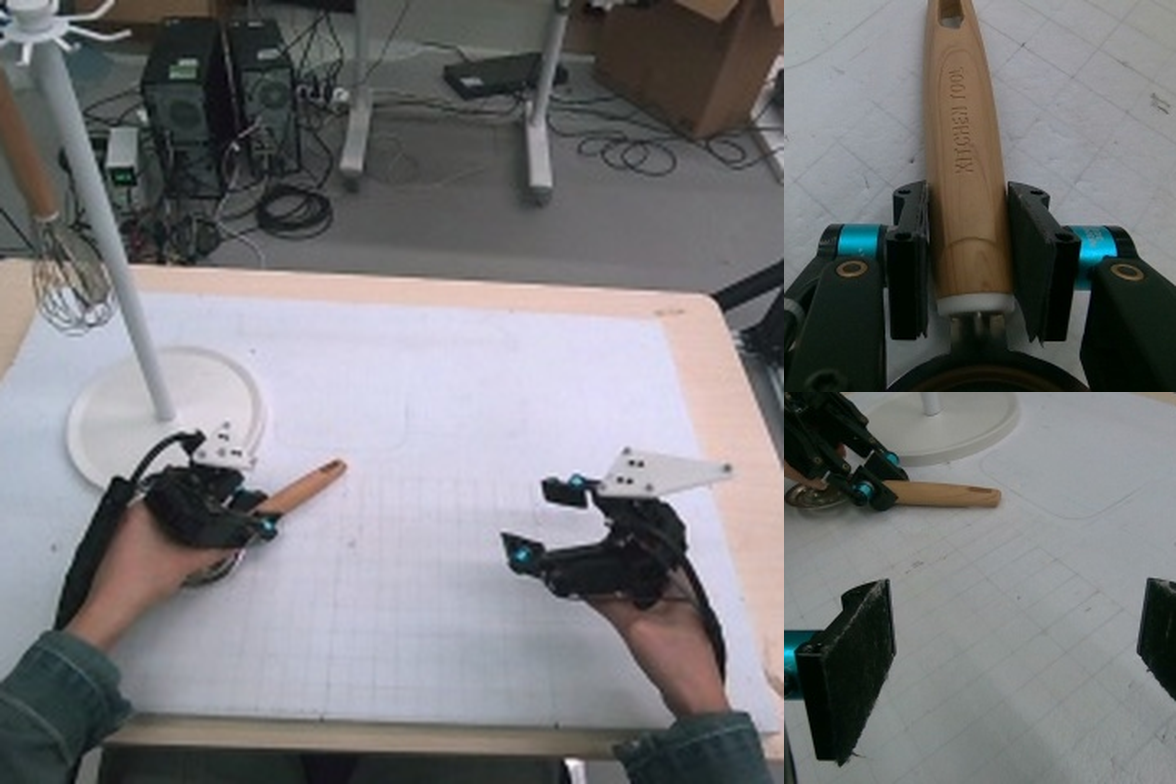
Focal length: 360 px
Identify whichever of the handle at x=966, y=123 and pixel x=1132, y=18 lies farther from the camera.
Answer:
pixel x=1132, y=18
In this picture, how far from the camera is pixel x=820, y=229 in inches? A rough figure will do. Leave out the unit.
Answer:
4
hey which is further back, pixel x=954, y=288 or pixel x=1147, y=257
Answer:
pixel x=1147, y=257
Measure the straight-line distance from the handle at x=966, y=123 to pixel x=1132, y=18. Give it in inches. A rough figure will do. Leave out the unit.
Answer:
4
